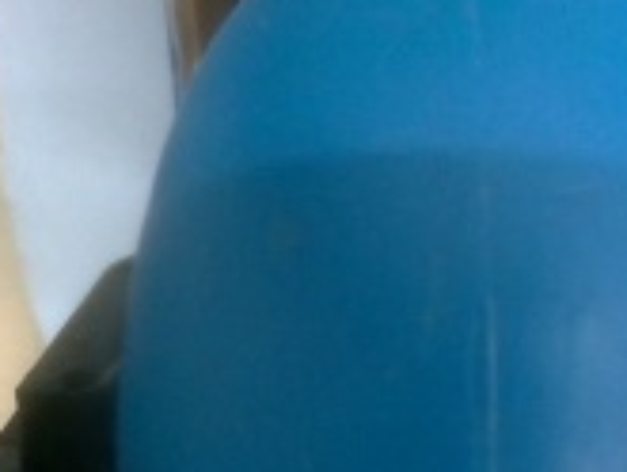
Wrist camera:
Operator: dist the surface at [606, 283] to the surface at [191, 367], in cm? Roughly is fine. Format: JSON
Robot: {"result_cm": 3}
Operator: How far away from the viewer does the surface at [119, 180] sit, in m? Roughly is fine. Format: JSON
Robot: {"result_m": 0.38}
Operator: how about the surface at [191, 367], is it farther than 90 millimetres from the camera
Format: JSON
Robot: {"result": false}
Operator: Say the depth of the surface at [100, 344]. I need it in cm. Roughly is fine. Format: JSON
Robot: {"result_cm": 9}
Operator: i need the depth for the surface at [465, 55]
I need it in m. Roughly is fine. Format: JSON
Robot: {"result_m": 0.07}
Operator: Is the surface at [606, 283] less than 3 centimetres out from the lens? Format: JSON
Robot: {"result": false}
